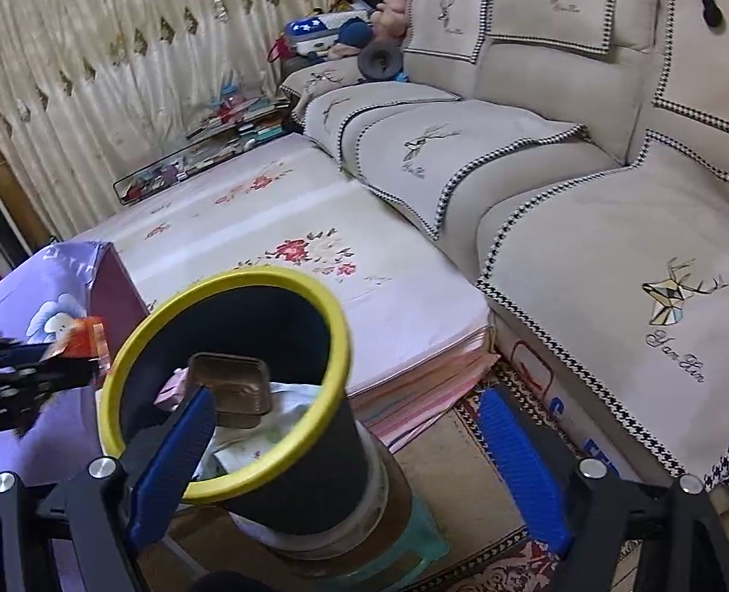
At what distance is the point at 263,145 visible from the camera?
226.1 cm

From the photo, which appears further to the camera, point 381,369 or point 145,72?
point 145,72

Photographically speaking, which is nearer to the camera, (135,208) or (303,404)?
(303,404)

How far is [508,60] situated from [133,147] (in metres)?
2.538

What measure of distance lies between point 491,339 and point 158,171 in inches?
91.91

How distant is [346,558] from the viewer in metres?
0.433

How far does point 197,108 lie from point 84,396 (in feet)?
8.950

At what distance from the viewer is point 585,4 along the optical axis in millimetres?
754

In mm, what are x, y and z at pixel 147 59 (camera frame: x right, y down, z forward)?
(-1495, -1659, 1982)

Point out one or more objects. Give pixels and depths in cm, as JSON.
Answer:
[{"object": "brown tray", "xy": [232, 390], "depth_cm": 30.3}, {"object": "dark bin", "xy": [288, 443], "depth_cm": 22.1}]

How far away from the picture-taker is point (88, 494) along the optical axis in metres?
0.058

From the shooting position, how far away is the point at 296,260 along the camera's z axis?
1.218m

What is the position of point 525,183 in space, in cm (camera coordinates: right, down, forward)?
(36.9, -25.5, 79.6)

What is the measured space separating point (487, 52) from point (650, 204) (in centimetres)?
101.3

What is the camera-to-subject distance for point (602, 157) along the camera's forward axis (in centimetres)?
87.4

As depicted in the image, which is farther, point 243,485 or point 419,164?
point 419,164

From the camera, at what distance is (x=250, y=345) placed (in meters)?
0.394

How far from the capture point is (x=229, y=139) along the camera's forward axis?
2281 mm
